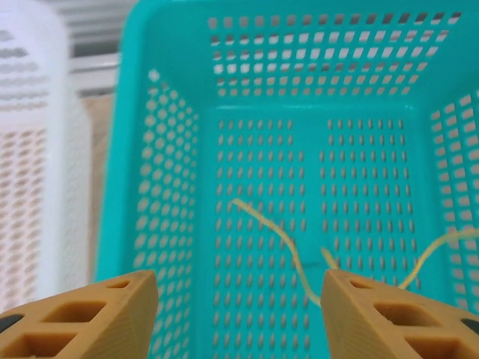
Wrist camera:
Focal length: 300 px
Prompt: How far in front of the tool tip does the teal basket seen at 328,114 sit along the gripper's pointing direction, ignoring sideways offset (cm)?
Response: 20 cm

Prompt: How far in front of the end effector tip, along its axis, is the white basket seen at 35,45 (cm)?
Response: 16 cm

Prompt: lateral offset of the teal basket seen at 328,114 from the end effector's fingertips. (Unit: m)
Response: 0.08 m to the right

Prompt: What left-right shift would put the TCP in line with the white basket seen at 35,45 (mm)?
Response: 150 mm to the left

